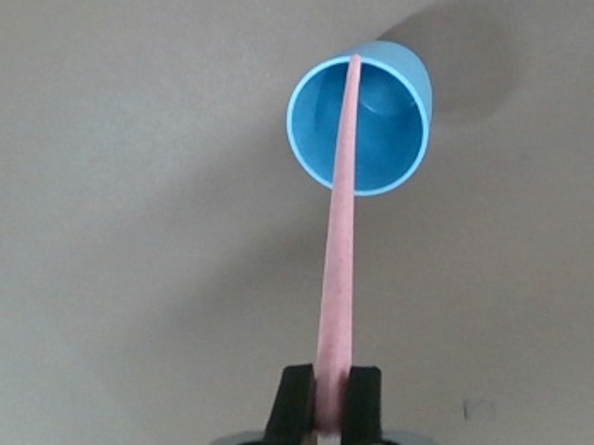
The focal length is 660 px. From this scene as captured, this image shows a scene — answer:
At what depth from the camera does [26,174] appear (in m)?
0.556

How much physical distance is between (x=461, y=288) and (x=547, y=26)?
0.655 ft

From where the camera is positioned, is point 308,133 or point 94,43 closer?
point 308,133

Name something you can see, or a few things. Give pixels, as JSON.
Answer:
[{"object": "chopstick", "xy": [340, 261]}, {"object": "blue cup", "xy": [396, 91]}]

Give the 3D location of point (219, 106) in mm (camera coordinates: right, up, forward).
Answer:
(-55, 85, 483)

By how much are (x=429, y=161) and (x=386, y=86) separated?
0.199 feet

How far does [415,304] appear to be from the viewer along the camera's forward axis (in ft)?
1.651

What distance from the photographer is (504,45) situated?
40.8 cm

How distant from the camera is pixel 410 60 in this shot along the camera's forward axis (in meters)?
0.391

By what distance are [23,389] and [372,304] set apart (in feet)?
1.160

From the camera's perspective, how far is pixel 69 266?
0.582 metres

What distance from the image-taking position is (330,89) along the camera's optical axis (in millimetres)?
401

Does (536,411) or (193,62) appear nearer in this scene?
(193,62)

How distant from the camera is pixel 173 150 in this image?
0.509m

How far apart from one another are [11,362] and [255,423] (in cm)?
23.4

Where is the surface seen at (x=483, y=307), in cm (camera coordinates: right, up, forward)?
(14.0, -6.4, 48.7)

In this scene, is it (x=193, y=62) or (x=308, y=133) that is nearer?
(x=308, y=133)

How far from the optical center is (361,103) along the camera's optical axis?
0.452 metres
